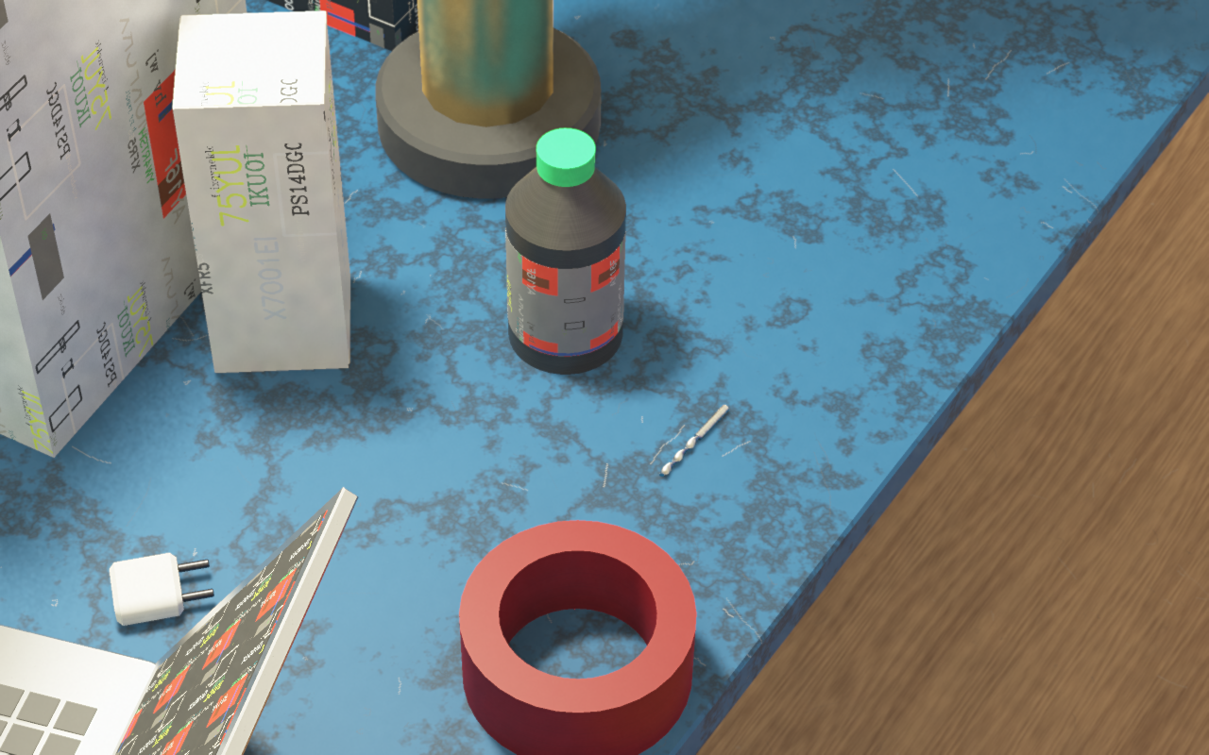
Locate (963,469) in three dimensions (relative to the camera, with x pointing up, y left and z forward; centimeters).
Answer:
(-8.1, -31.7, 215.7)

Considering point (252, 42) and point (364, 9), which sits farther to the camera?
point (364, 9)

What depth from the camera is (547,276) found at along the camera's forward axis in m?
1.28

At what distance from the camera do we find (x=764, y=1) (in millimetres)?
1553

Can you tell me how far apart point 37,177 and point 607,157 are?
1.280 feet

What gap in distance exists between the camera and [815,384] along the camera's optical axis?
133.7cm

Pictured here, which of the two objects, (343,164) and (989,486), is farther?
(989,486)

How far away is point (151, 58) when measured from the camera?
123.7 cm

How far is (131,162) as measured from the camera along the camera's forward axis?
1.26 meters

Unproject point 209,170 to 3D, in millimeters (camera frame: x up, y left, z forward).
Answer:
(104, 198, 1223)

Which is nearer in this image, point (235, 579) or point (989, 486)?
point (235, 579)

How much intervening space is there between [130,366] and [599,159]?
1.009 ft

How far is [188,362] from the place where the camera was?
134.1 centimetres

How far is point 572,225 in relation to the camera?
1.26 meters

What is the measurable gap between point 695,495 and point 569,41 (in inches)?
13.03

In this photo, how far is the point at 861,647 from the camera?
202.8 cm

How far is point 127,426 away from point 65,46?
236 mm
